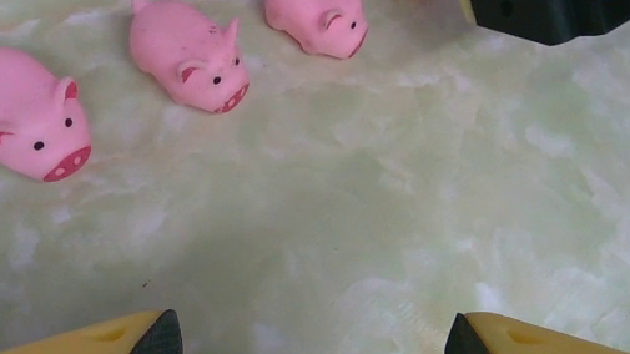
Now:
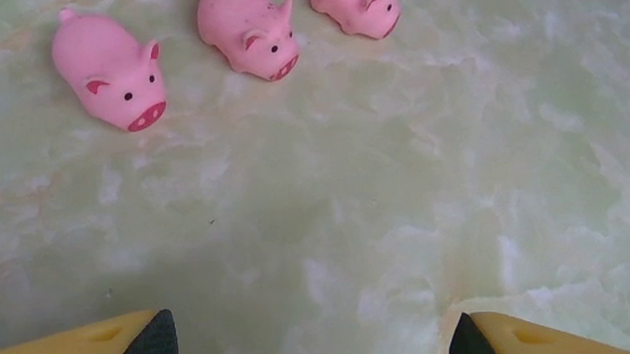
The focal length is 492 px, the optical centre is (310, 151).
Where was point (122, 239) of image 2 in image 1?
[37, 312]
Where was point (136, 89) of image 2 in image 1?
[48, 136]
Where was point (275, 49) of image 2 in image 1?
[217, 80]
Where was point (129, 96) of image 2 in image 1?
[39, 145]
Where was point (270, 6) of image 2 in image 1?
[212, 30]
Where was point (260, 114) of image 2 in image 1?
[205, 152]
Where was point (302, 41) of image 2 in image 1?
[256, 65]
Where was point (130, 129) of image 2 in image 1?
[47, 179]
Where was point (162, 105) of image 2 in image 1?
[86, 150]
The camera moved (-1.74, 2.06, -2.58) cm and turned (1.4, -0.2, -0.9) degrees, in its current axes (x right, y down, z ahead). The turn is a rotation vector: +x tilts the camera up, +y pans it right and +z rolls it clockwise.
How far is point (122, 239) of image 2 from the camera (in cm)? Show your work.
Same point in image 1: (37, 312)
Lens distortion: small
With the camera's turn undone = (37, 312) rotated by (-1.4, 0.2, 0.9) degrees = (34, 321)
Disparity in x = 34 - 122 = -88 px
Pixels from centre = 34 - 310 = -276 px
Depth = (focal length * move right - pixels from centre * move ahead) / disparity = (492 * (-1.74) - (-276) * (-2.58)) / (-88) = (-856.08 - 712.08) / (-88) = -1568.16 / (-88) = 17.8 cm
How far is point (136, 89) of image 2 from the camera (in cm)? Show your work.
Same point in image 1: (48, 136)
Lens distortion: small
With the camera's turn undone = (48, 136) rotated by (-1.4, 0.2, 0.9) degrees = (51, 144)
Disparity in x = 51 - 136 = -85 px
Pixels from centre = 51 - 310 = -259 px
Depth = (focal length * move right - pixels from centre * move ahead) / disparity = (492 * (-1.74) - (-259) * (-2.58)) / (-85) = (-856.08 - 668.22) / (-85) = -1524.3 / (-85) = 17.9 cm
